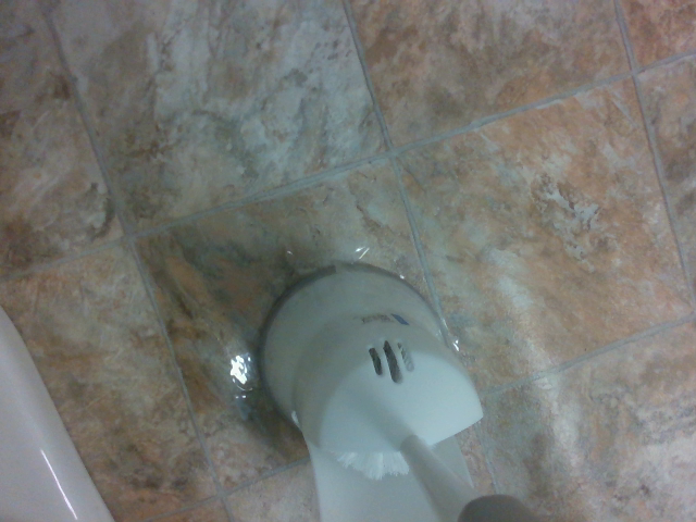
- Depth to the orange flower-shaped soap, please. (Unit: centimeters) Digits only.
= can't see any orange flower-shaped soap
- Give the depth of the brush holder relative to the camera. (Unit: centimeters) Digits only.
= 33.6
